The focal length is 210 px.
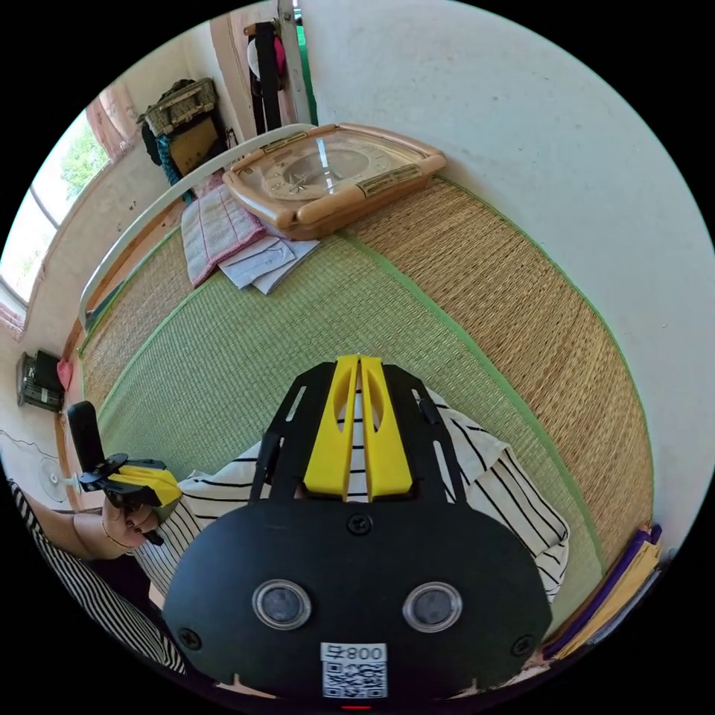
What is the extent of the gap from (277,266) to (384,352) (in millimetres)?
231

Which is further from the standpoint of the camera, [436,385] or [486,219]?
[486,219]

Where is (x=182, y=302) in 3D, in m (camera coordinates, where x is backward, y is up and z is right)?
(-0.324, 0.122, -0.364)

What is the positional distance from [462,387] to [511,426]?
9.8 centimetres

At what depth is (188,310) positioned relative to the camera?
32.0cm

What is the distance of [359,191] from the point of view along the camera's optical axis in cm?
27.1

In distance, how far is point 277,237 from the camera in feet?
1.10

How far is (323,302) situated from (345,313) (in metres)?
0.04

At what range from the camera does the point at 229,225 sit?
13.90 inches

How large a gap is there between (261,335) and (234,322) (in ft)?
0.22

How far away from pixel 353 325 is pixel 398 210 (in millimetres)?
267

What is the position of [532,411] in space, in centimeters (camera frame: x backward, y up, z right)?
(-24.7, -7.5, 26.0)

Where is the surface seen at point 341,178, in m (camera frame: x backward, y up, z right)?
(-0.309, 0.352, -0.038)

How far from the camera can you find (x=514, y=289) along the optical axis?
295 mm

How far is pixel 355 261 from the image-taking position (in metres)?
0.32

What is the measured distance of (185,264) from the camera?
0.36 metres

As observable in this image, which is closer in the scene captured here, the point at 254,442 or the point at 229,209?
the point at 254,442

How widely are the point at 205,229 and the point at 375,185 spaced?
0.40 metres

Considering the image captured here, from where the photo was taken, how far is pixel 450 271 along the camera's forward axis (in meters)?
0.31

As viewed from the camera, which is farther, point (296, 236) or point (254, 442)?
point (296, 236)

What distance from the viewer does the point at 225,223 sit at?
0.36m
